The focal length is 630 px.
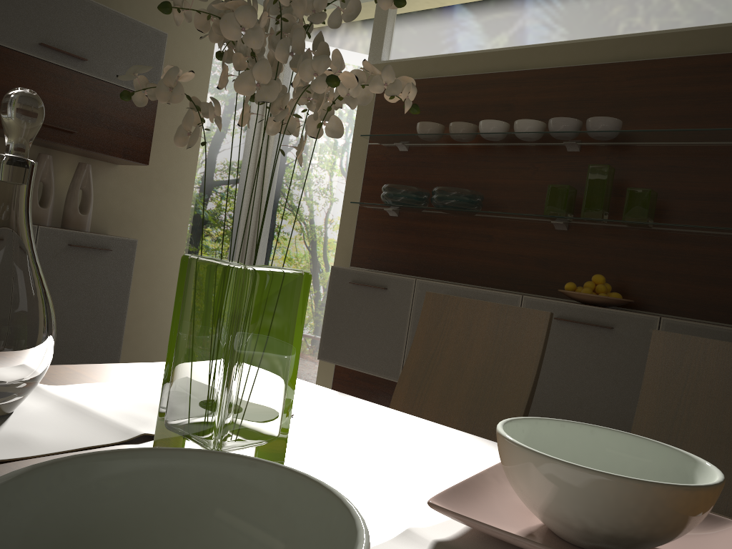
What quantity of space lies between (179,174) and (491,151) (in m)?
2.10

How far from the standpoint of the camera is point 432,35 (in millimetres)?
4074

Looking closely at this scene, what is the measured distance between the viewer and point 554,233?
3.29 meters

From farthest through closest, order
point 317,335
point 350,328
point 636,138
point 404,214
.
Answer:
point 317,335 → point 404,214 → point 350,328 → point 636,138

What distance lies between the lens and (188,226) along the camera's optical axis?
4.55m

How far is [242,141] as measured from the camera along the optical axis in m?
4.83

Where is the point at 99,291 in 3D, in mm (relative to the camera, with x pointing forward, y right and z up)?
(3597, -1515, -95)

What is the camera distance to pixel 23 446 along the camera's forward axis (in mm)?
730

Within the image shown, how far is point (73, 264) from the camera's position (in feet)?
11.4

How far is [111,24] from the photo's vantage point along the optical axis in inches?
136

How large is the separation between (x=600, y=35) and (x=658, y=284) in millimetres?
1398

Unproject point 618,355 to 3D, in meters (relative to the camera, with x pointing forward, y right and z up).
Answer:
(2.71, 1.08, -0.35)

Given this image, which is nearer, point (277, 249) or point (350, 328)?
point (350, 328)

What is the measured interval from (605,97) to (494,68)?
2.35 ft

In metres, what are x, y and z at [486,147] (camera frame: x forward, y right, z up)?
(3.58, 0.68, 0.72)

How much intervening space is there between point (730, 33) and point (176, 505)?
3.28 m

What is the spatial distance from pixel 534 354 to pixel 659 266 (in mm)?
1782

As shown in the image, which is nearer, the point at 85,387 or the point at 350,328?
the point at 85,387

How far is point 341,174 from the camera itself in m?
4.46

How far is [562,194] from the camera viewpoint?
10.1ft

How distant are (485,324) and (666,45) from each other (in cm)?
224

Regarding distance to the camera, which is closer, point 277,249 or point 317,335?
point 317,335

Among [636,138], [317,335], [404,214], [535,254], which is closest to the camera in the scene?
[636,138]
